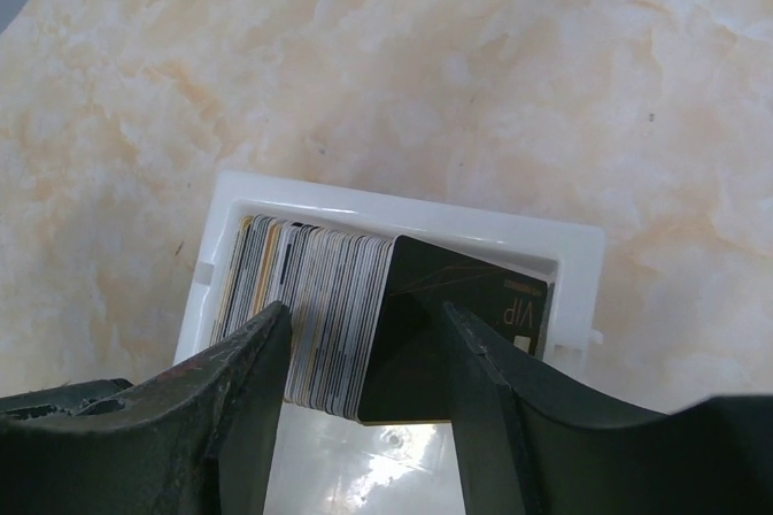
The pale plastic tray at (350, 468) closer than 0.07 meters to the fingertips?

No

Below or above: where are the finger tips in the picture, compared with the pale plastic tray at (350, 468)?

Above

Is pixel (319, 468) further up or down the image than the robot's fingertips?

Down

